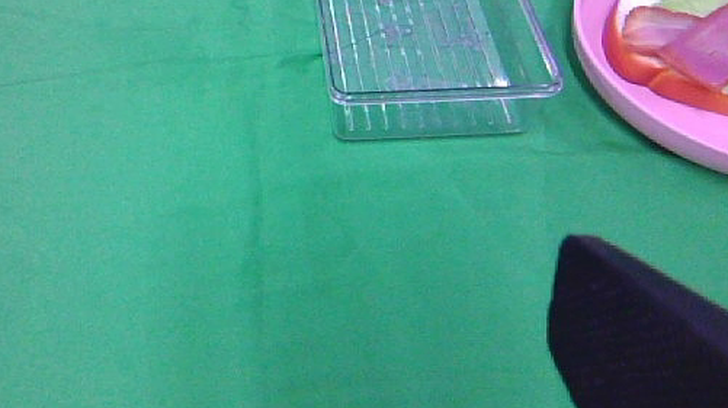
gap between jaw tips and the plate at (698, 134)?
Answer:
41.3cm
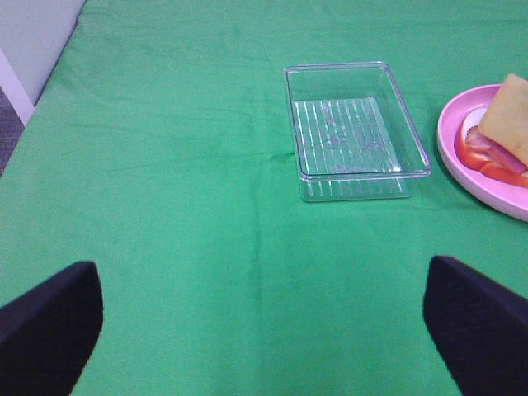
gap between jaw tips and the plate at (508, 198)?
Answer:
41.3cm
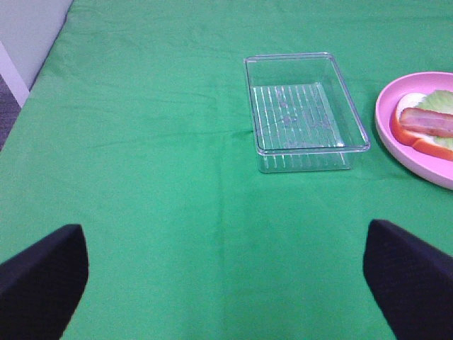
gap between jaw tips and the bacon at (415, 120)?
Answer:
41.2cm
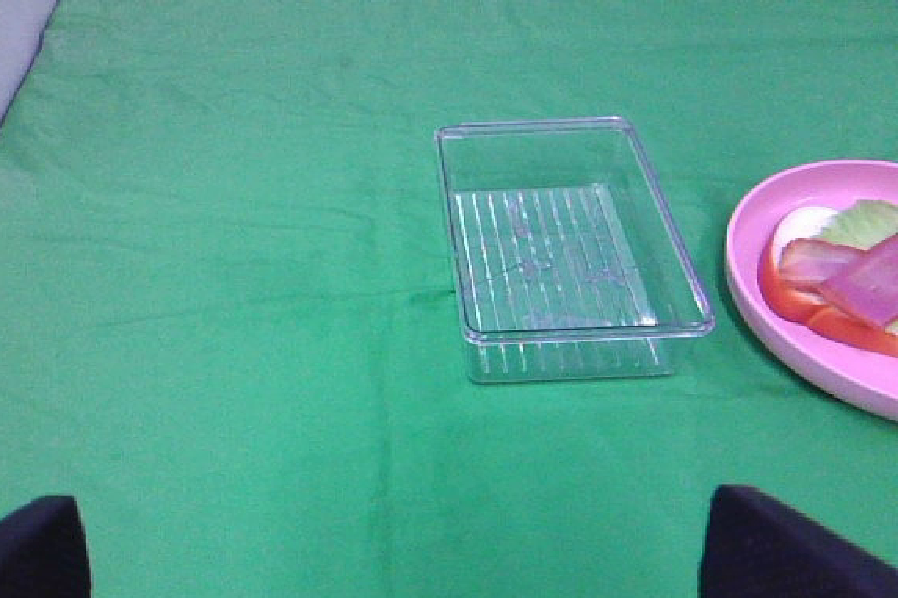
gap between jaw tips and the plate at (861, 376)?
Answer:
41.3cm
